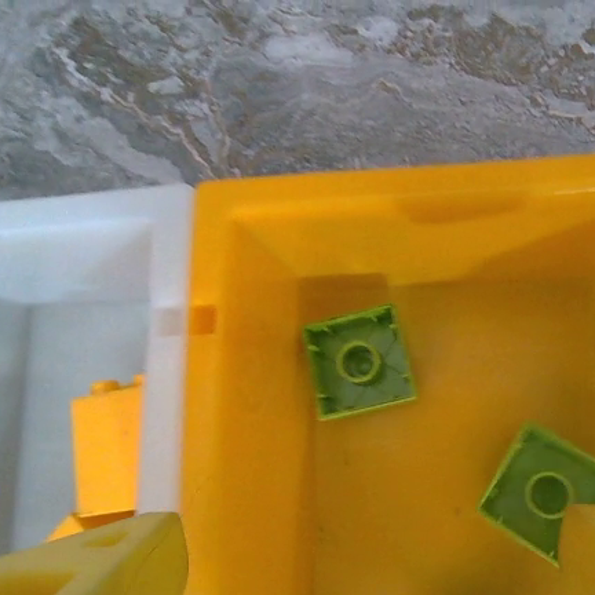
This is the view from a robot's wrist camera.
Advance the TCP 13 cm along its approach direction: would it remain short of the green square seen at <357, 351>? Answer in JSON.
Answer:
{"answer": false}
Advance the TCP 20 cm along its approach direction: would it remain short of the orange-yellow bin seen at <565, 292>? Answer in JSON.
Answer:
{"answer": false}
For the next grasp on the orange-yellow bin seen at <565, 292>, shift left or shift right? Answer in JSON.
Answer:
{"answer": "right"}
